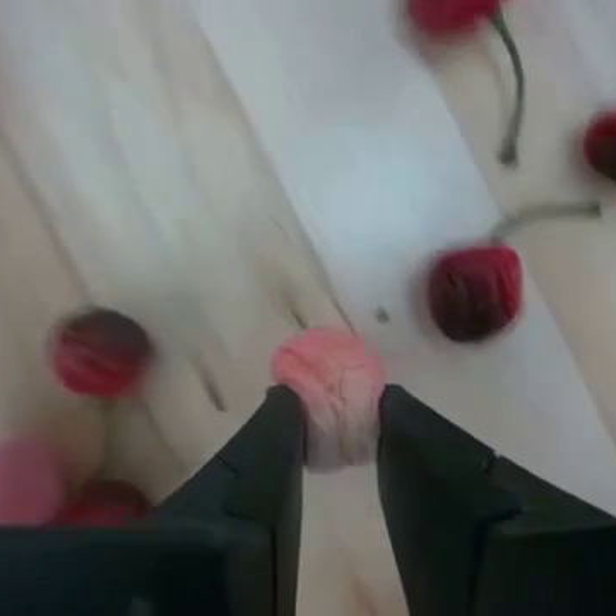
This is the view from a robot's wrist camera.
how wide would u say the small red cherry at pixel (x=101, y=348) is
2.1 cm
